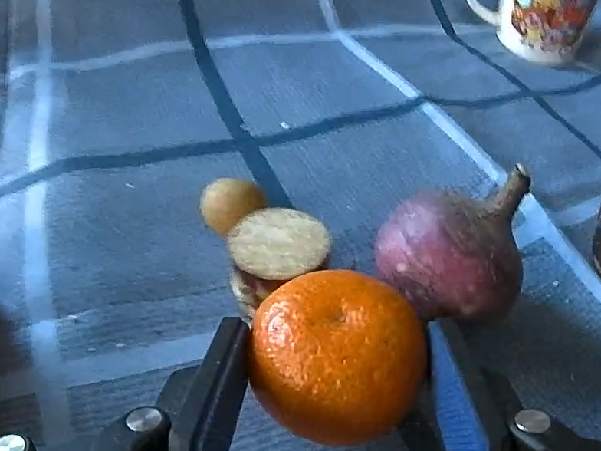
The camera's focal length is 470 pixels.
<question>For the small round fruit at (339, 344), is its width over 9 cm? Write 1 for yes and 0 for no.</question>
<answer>0</answer>
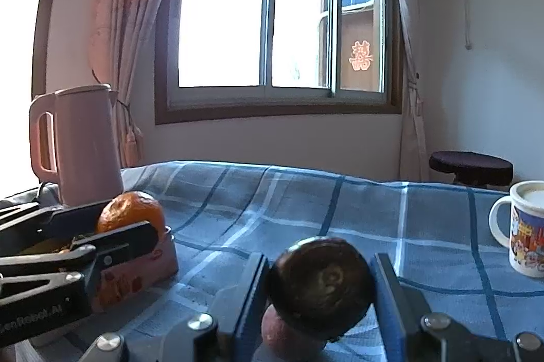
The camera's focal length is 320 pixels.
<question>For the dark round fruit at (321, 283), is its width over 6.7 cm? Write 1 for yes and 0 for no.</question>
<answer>0</answer>
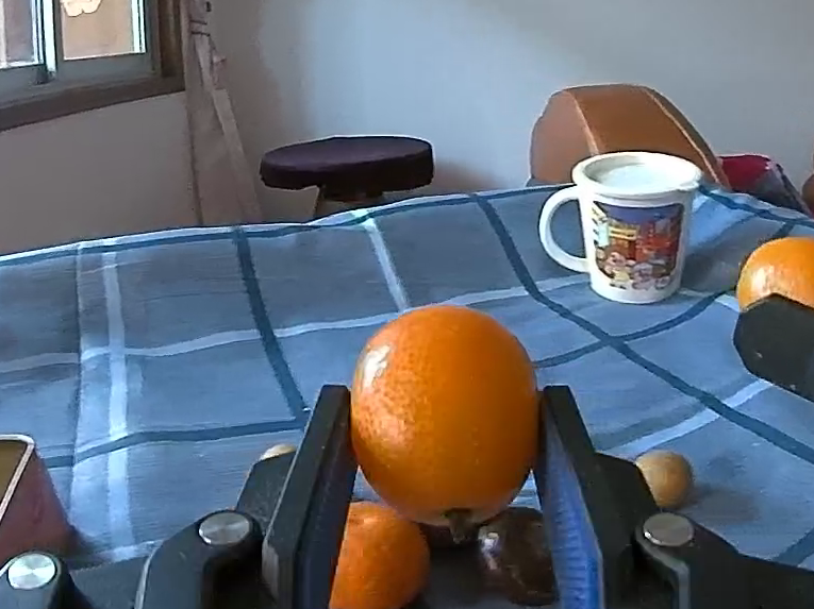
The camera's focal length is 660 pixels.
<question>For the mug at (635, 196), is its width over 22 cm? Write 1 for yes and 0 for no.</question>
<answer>0</answer>
